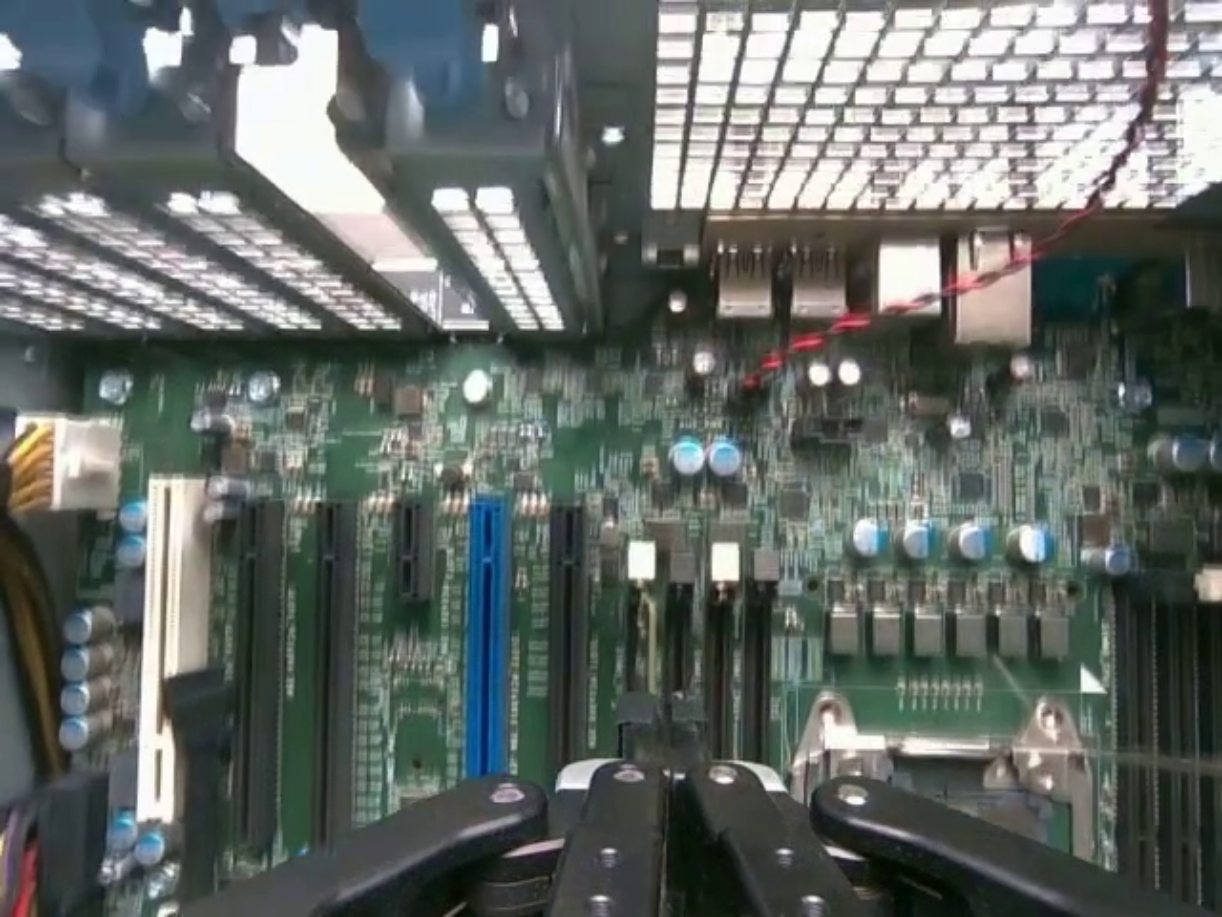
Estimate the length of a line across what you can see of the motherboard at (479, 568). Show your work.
True size ≈ 29.2 cm
Endpoints: (85, 571), (1202, 563)
Size in pixels = √((1202 - 85)² + (571 - 563)²) = 1117 px
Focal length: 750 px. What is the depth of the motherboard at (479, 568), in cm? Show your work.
Distance = focal length · true size / size in pixels = 750 · 29.2 / 1117 = 19.6 cm
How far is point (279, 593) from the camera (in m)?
0.198
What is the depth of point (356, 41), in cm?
8.9
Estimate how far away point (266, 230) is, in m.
0.120
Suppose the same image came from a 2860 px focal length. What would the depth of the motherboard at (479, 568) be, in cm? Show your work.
Distance = focal length · true size / size in pixels = 2860 · 29.2 / 1117 = 74.8 cm
